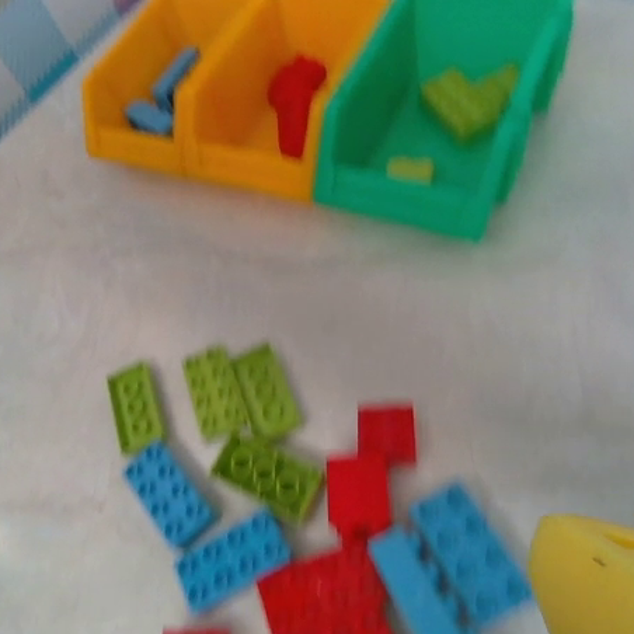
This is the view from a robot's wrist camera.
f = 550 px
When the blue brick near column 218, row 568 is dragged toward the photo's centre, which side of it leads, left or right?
right
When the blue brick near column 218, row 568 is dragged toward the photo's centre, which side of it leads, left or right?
right
